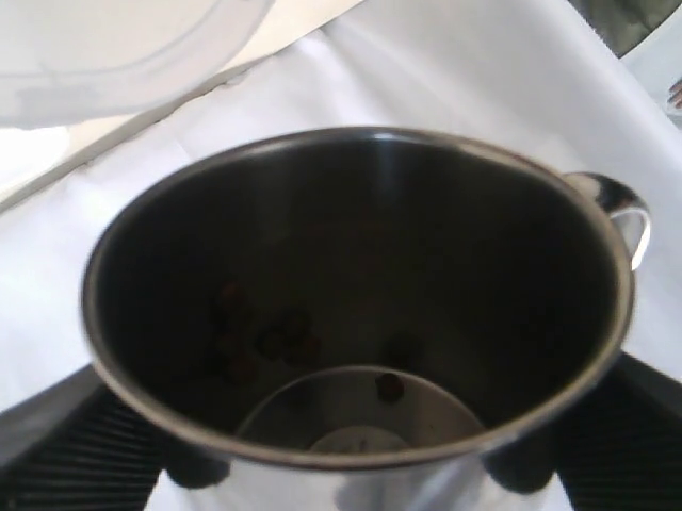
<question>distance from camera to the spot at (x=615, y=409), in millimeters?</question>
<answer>82 millimeters</answer>
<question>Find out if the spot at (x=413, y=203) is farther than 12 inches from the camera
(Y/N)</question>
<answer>N</answer>
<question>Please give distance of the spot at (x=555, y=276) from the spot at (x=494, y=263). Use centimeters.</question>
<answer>1.8 centimeters</answer>
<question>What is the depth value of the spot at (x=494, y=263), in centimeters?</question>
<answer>12.8 centimeters</answer>
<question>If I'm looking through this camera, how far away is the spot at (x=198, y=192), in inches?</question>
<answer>4.7 inches</answer>
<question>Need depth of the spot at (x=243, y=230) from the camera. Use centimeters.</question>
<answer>12.9 centimeters</answer>
